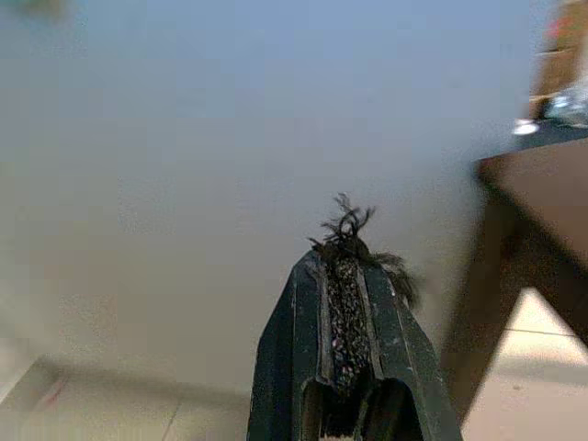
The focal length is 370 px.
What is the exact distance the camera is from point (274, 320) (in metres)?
0.081

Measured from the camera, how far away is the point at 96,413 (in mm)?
862

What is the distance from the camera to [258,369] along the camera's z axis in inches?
2.85

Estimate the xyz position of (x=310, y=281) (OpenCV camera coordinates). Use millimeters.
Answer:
(3, 16, 89)

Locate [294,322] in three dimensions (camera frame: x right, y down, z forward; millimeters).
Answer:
(0, 22, 77)

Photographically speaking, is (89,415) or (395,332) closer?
(395,332)

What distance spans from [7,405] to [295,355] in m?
1.142

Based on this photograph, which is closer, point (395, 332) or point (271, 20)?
point (395, 332)

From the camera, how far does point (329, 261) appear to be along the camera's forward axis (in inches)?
3.82

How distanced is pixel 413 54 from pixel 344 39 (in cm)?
5.8

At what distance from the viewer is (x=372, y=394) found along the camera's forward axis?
0.068 meters

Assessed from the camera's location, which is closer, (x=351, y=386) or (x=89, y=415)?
(x=351, y=386)

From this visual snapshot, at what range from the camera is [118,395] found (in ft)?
2.675

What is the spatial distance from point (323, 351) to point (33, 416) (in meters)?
1.092

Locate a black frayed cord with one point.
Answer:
[348, 226]

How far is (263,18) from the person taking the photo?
0.302 meters

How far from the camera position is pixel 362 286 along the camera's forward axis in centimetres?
8.8
